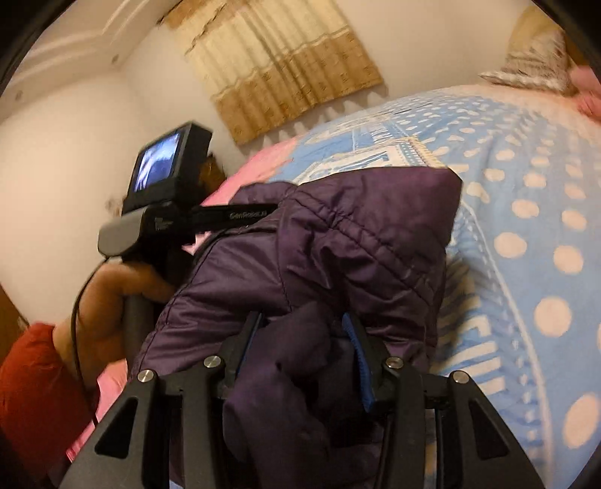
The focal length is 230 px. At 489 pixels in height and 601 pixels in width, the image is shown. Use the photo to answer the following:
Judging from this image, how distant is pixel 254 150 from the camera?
2076 mm

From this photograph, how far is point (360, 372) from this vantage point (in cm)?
7.6

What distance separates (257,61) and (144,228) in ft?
7.033

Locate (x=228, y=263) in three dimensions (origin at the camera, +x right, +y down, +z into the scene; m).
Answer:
(-0.041, 0.003, 0.124)

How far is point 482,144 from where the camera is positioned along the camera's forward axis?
0.802 ft

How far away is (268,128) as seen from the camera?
1847 mm

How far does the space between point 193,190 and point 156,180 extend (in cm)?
3.6

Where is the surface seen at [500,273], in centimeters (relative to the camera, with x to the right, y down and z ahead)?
(14.0, 1.1, 11.9)

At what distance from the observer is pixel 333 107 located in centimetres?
167.5

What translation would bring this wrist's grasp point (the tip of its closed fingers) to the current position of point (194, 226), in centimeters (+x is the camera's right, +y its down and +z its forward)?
(-8.1, -6.0, 2.6)

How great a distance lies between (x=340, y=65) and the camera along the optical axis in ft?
4.467

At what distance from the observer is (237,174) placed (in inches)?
39.90

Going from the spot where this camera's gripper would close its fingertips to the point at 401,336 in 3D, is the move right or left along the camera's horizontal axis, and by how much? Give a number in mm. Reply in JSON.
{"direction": "right", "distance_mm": 46}

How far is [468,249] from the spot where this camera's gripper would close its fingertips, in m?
0.134

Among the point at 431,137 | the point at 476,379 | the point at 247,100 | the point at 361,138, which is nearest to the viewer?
the point at 476,379

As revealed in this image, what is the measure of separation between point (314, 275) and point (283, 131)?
2158mm

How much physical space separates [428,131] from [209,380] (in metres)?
0.526

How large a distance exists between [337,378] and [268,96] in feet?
7.067

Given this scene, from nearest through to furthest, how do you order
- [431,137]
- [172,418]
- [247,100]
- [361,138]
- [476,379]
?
[172,418]
[476,379]
[431,137]
[361,138]
[247,100]

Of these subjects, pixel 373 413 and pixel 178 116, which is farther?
pixel 178 116

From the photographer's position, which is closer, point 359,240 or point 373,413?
point 373,413

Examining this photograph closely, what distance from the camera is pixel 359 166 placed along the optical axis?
1.260 ft

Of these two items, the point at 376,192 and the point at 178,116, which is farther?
the point at 178,116

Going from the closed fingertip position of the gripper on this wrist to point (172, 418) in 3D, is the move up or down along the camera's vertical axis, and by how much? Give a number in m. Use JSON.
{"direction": "down", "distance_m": 0.021}

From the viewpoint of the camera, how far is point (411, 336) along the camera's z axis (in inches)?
3.84

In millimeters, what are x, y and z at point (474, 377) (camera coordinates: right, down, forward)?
(92, 64, 85)

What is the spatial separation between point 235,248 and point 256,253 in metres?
0.015
